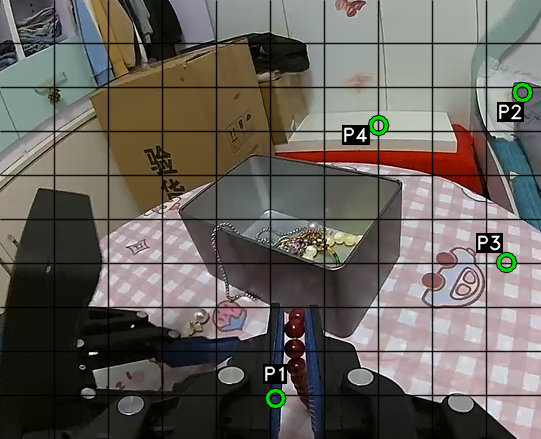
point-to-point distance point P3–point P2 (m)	1.00
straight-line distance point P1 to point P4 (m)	1.25
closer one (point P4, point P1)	point P1
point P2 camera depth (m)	0.79
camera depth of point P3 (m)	0.21
